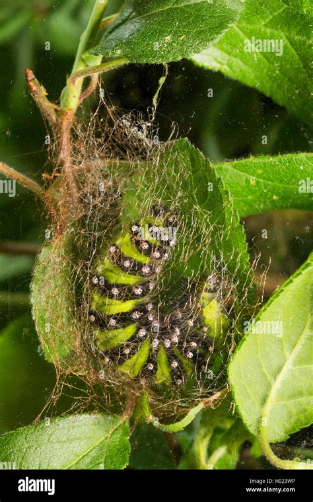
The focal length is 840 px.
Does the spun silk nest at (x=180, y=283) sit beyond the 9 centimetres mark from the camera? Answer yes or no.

yes

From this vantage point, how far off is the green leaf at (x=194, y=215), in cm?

14 centimetres

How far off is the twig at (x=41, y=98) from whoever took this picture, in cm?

15 centimetres

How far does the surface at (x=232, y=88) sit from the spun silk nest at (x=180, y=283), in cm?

4 centimetres

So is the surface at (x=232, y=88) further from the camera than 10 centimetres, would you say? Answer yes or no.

yes

